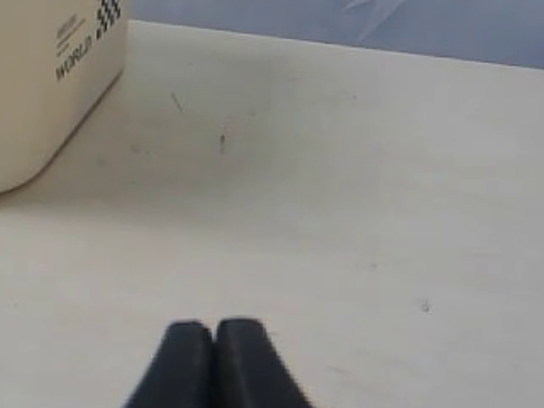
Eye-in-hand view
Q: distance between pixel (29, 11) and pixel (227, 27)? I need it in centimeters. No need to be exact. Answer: ~43 cm.
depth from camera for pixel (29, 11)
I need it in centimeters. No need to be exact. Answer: ~41 cm.
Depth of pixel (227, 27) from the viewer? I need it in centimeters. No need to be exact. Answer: ~83 cm.
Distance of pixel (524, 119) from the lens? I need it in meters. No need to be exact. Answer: ~0.60 m.
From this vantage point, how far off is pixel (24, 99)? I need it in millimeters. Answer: ~437 mm.
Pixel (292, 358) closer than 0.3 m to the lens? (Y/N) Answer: N.
